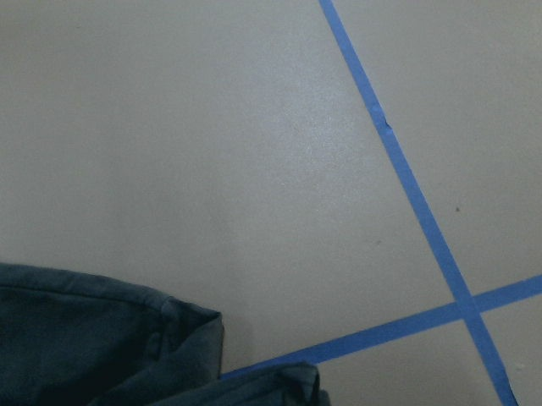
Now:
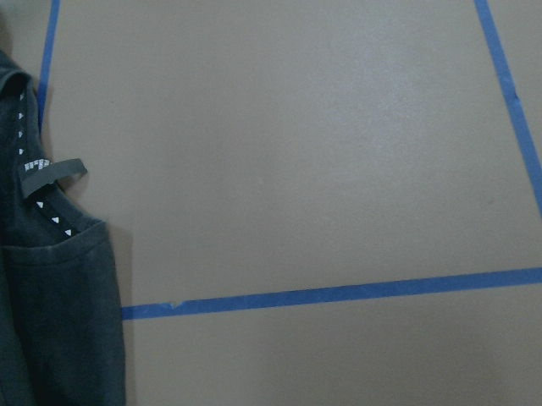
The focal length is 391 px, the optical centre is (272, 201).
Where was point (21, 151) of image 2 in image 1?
out of view
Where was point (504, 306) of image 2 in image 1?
[413, 359]
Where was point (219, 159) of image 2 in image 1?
[83, 243]
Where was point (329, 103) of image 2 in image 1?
[199, 160]
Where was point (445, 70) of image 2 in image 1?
[314, 108]
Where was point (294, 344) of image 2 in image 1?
out of view
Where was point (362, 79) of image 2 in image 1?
[231, 129]
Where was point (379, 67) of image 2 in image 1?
[248, 113]
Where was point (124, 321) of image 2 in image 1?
out of view
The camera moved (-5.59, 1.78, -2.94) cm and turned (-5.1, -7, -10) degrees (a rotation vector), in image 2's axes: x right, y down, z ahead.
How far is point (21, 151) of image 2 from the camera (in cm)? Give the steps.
Same point in image 1: out of view, so can't triangulate
Depth ~ 34.8 cm
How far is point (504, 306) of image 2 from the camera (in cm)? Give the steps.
Same point in image 1: (413, 359)
Lens distortion: small
Corrected for the turn = (413, 359) rotated by (5.1, 7, 10) degrees = (436, 353)
Parallax in x = 436 - 504 = -68 px
Pixels from centre = 436 - 272 = 164 px
Depth = (focal length * move right - pixels from centre * move ahead) / parallax = (391 * (-5.59) - 164 * (-2.94)) / (-68) = (-2185.69 - (-482.16)) / (-68) = -1703.53 / (-68) = 25.1 cm
